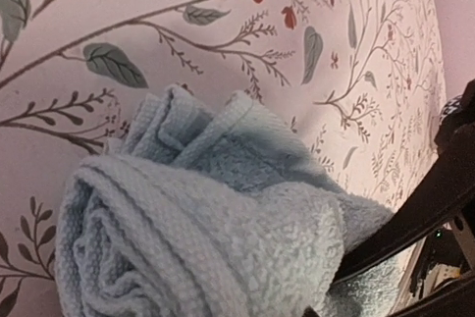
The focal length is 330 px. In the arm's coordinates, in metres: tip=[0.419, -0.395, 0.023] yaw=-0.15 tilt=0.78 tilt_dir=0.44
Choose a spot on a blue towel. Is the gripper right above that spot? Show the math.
Blue towel: at (207, 230)
Going straight down, the gripper lands at: (154, 270)
Error right in the image ≈ -0.016 m (measured in the arm's xy plane; from this camera angle, the point appears right of the landing spot)
Error up in the image ≈ 0.033 m
Image right, in the arm's axes = (cos(yaw), sin(yaw)) = (cos(-0.15), sin(-0.15)) = (0.989, -0.149)
Image up, in the arm's axes = (-sin(yaw), cos(yaw)) = (0.149, 0.989)
Move = error right × image right + error up × image up = -0.016 × (0.989, -0.149) + 0.033 × (0.149, 0.989) = (-0.011, 0.035) m
Goal = tip + move = (0.419, -0.395) + (-0.011, 0.035) = (0.408, -0.360) m
Distance to move = √((-0.011)² + 0.035²) = 0.037 m
Lined up (within 0.02 m)? 0.037 ≥ 0.02, so no
